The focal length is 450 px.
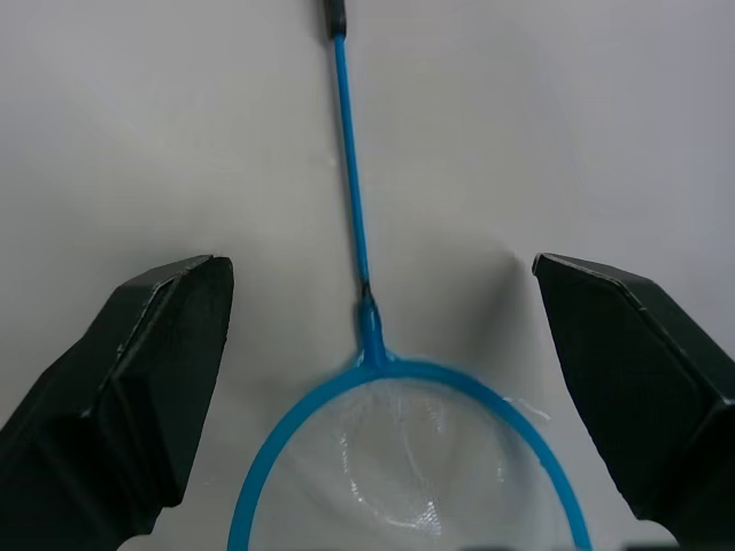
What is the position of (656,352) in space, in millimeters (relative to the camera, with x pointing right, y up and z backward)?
(41, -11, -63)

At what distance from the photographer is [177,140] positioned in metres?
0.100

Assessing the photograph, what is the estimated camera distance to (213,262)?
0.278 feet

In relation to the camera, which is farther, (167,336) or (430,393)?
(430,393)

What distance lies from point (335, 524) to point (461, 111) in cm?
9.9

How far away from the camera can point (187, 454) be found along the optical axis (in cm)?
7.1

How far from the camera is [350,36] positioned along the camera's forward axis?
10.5cm

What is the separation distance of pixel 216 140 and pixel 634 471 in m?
0.102

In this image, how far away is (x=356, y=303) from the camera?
0.103m

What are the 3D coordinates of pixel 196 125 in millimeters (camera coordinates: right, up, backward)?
(-38, 33, -101)

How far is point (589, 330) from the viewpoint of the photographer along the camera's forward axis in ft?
0.256

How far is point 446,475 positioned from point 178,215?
8.4cm

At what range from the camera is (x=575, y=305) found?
0.083 m

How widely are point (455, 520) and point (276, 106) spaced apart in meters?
0.102

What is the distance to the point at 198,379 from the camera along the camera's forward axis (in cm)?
7.7

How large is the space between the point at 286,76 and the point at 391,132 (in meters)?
0.027

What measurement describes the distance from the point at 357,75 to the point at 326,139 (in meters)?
0.017

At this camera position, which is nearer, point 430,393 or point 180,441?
point 180,441

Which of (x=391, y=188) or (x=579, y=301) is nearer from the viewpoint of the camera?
(x=579, y=301)

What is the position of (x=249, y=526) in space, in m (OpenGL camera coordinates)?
(-0.025, -0.054, -0.094)

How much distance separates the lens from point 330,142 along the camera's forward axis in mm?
103
